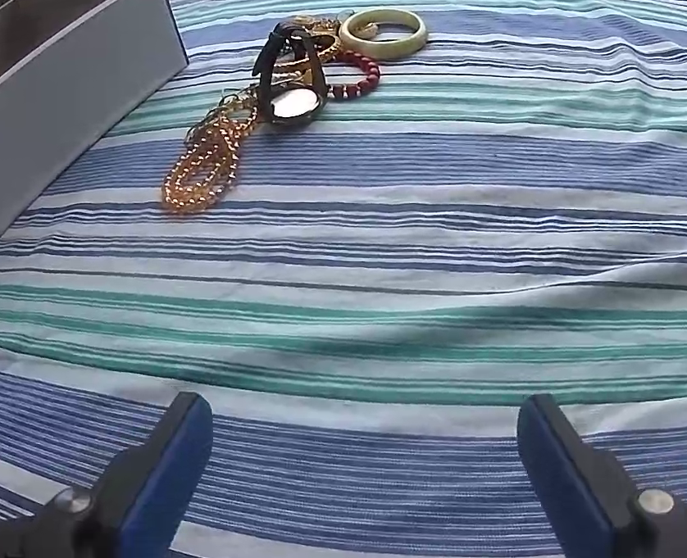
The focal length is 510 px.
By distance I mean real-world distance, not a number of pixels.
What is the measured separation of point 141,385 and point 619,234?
0.881ft

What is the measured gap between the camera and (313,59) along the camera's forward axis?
0.34m

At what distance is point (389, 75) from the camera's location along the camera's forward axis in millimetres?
374

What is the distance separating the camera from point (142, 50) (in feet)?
1.26

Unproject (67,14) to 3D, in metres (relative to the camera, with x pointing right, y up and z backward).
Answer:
(-0.312, 0.291, -0.444)

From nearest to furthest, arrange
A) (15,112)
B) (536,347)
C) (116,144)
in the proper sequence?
(536,347) < (15,112) < (116,144)

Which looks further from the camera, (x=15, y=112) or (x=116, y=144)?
(x=116, y=144)

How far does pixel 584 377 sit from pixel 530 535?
0.08m

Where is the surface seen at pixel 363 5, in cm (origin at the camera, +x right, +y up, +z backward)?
(1.9, 28.1, -46.4)

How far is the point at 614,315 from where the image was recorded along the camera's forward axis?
223mm

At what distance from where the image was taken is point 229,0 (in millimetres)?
530

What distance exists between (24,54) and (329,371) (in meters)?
0.61

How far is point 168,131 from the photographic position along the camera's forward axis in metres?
0.37

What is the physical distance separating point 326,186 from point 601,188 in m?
0.17

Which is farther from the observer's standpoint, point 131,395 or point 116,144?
point 116,144

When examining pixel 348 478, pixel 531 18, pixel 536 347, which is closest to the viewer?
pixel 348 478

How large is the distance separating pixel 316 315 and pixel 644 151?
0.24 metres

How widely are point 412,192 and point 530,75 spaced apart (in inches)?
6.36

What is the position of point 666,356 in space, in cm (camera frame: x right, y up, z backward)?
(15.5, -3.9, -20.5)

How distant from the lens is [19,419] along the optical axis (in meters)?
0.23

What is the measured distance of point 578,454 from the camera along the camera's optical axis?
0.09 metres

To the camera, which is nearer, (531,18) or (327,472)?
(327,472)

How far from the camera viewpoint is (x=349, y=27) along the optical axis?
411 mm
